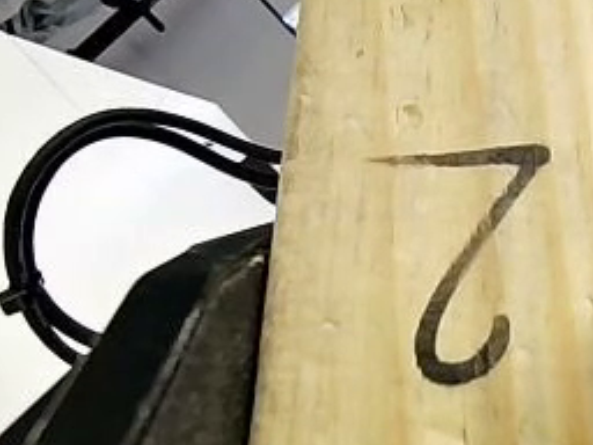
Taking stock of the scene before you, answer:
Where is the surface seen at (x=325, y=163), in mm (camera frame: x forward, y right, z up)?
(86, 3, 7)

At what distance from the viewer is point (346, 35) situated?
9.3 centimetres

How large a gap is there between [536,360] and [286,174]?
0.037 metres

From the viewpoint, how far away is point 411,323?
0.075 m

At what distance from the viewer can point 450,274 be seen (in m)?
0.077

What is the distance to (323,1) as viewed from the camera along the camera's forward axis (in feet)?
0.314

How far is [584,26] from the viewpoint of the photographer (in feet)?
0.283

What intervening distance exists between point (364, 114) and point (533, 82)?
0.022m

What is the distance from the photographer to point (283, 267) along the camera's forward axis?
0.268 ft

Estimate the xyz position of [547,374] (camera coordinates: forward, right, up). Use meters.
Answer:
(0.070, 0.026, -0.016)

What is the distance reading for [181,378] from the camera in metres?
0.066

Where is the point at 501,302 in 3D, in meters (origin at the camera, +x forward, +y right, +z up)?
(0.074, 0.022, -0.009)

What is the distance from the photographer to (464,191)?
0.265 ft

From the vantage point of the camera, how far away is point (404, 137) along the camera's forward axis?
85mm
